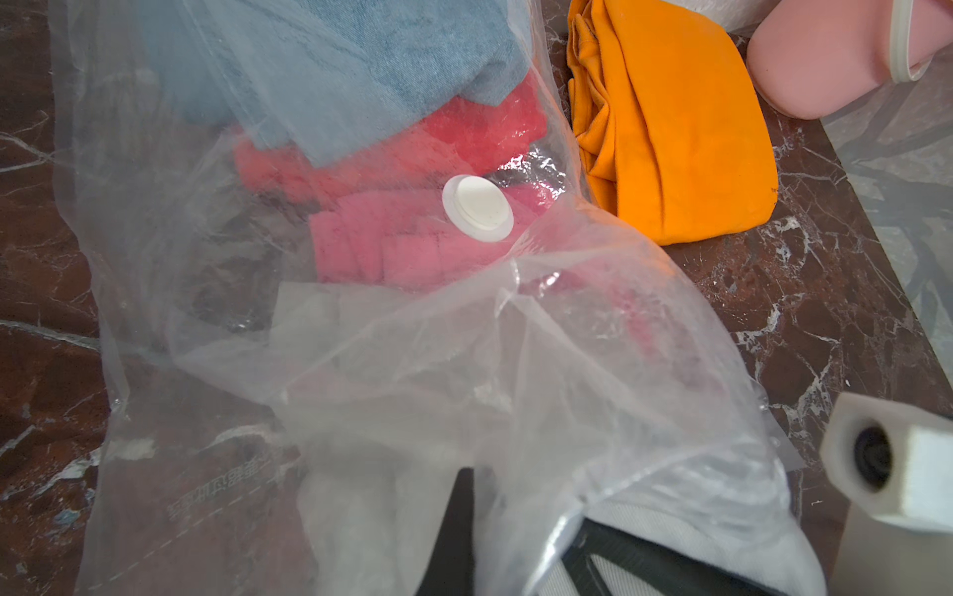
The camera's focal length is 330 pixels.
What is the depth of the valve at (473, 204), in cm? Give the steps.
True span ≈ 5.5 cm
Opposite edges: (445, 183), (510, 232)
Span in pixels = √((510 - 445)² + (232 - 183)²) = 81 px
Distance from the camera = focal length · true span / span in pixels = 330 · 5.5 / 81 = 22.4 cm
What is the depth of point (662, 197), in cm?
34.8
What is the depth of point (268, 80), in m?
0.219
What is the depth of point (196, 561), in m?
0.193
